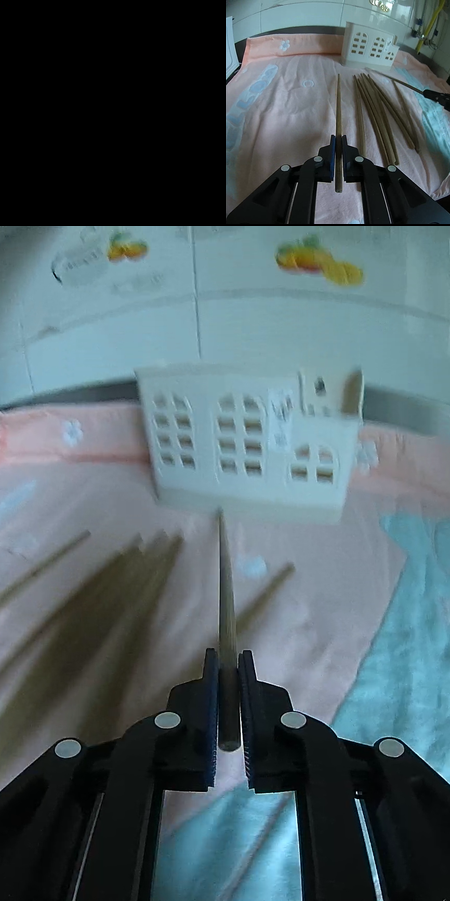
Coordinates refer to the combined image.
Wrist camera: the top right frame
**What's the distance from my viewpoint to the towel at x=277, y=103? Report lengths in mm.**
179

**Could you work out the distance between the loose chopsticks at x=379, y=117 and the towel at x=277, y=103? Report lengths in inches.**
7.6

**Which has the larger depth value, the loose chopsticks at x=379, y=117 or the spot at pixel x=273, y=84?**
spot at pixel x=273, y=84

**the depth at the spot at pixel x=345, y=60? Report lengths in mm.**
302

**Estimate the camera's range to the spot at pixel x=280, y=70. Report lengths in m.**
0.259

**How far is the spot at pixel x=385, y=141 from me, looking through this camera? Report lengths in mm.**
155

